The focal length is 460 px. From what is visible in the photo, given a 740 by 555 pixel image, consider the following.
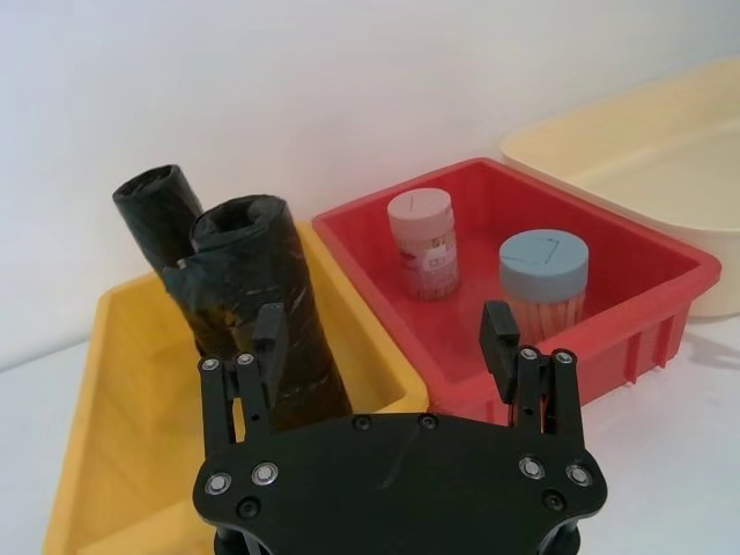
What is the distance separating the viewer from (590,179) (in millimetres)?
518

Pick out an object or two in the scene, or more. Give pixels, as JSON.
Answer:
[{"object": "garbage bag", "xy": [263, 298]}]

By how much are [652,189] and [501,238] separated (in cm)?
18.4

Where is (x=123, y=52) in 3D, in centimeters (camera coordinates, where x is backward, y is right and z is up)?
(-34.2, -18.6, 17.2)

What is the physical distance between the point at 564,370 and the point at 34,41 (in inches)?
15.65

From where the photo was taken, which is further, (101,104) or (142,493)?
(101,104)

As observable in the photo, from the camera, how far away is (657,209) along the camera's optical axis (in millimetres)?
458

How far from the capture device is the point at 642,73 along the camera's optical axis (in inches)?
21.17

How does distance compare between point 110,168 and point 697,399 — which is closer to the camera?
point 697,399

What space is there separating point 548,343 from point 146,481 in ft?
0.846

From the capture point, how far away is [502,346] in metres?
0.163

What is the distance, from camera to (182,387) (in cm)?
37.2

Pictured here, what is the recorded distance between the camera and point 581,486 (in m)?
0.108

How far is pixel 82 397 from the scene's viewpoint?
274mm

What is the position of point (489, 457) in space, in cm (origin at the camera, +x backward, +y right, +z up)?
(-11.4, 3.0, -4.5)

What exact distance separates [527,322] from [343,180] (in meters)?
0.252

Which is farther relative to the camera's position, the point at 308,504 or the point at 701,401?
the point at 701,401

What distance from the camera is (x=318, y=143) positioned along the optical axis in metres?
0.436
